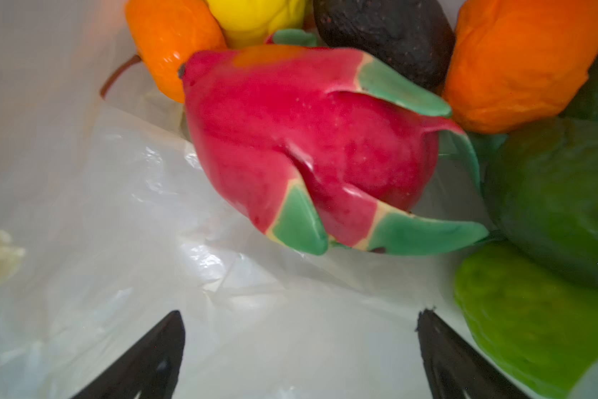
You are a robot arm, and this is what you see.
To center the gripper on the dark avocado, go left or right? Tell me briefly.
Answer: Right, as far as I can tell.
Is the yellow fruit at (x=254, y=7) sitting left or right of the fingertips? Tell me briefly.
Answer: Left, judging by the image.
Please check if the fingers are aligned to the dragon fruit at (x=303, y=144) within 4 centimeters.
Answer: Nope
What is the forward (approach-axis) distance from the jaw tips to the dragon fruit at (x=303, y=144)? Report lengths in centimeters. Tell me briefly.
Answer: Around 1.9 centimeters to go.
From the fingertips, how far forward (along the gripper axis) is the dark avocado? Report lengths in centimeters. Tell me briefly.
Answer: Around 8.0 centimeters forward.
Please report the up or down distance, in the wrist camera image, between the gripper's pointing line and the yellow fruit at (x=254, y=7). Report lengths in centimeters. Tell me briefly.
Answer: The yellow fruit at (x=254, y=7) is 10.8 centimeters up.
fingertips to the yellow fruit at (x=254, y=7), forward component along the approach axis only? Report lengths in centimeters. Tell me briefly.
Answer: It's 8.6 centimeters.
